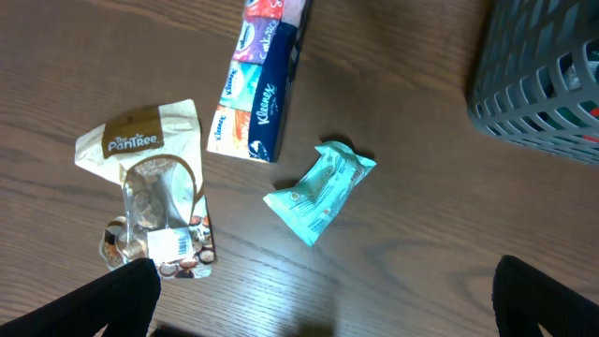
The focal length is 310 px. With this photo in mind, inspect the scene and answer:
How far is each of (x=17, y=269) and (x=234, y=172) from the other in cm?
32.1

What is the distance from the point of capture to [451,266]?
37.8 centimetres

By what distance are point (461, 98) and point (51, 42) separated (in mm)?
550

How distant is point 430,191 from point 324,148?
0.482ft

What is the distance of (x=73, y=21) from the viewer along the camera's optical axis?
40.9cm

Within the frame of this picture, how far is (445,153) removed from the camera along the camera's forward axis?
1.253 ft

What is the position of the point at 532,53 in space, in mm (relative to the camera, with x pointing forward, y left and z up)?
(232, -178, 89)

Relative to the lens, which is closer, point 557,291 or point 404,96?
point 557,291

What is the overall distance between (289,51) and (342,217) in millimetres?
211

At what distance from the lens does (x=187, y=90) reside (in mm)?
399

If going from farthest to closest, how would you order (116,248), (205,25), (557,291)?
(205,25), (116,248), (557,291)

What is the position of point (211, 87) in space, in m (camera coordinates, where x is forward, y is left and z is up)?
(0.397, 0.117, 0.107)

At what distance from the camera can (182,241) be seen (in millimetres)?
374

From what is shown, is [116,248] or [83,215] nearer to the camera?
[116,248]

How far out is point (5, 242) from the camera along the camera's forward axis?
0.405 metres

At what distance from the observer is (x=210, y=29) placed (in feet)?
1.311

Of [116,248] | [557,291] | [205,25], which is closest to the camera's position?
[557,291]

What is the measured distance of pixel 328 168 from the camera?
1.174 feet

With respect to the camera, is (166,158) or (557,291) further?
(166,158)

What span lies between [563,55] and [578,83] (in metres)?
0.021

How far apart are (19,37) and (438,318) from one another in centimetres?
66.8

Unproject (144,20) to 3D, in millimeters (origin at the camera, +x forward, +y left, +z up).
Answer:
(404, 211, 200)

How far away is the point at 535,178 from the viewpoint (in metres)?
0.376
